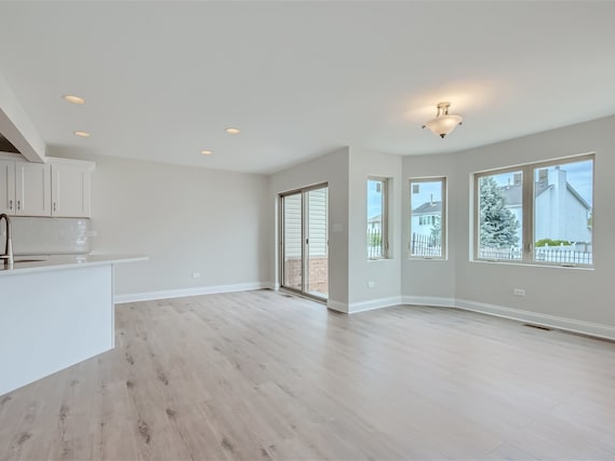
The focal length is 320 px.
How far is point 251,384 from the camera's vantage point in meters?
2.50

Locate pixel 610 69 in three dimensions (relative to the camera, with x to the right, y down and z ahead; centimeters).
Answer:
(242, -129, 264)

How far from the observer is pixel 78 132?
394cm

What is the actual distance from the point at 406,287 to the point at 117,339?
4.30m

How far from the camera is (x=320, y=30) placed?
2027 millimetres

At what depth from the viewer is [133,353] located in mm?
3074

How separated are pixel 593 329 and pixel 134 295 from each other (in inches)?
257

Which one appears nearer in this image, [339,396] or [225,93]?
[339,396]

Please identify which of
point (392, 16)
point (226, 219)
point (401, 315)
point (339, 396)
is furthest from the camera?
point (226, 219)

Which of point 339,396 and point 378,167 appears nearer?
point 339,396

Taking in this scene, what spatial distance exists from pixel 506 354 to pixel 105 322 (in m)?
4.06

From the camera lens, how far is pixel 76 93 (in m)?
2.81

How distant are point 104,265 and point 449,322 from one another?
425 centimetres

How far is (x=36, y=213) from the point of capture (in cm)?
427

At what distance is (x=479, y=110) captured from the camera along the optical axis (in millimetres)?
3421

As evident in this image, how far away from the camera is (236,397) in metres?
2.29

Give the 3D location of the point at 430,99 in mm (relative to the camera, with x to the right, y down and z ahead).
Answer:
(1185, -1265, 3107)

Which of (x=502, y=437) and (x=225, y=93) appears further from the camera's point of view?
(x=225, y=93)

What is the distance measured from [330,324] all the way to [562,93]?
347 cm

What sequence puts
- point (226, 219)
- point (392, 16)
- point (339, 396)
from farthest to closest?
point (226, 219)
point (339, 396)
point (392, 16)

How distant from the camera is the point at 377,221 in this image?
5.32 metres

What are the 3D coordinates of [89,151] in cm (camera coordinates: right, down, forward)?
(-348, -126, 485)

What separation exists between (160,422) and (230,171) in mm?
5083
